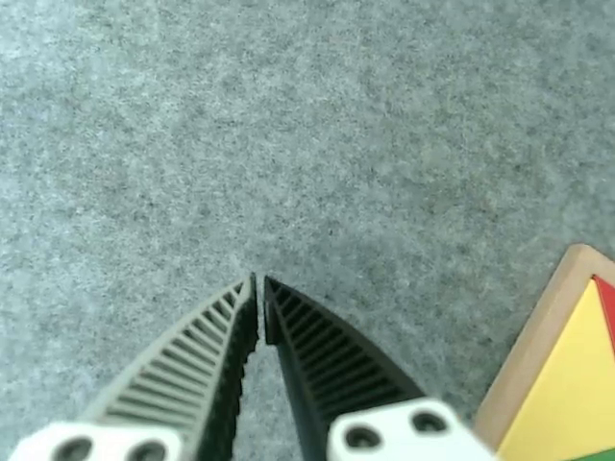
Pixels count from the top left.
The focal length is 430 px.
* **pixel (415, 46) distance from lens:** 20.4 centimeters
* **pixel (346, 314) depth value:** 18.3 centimeters
* **measured depth of pixel (115, 60):** 19.0 centimeters
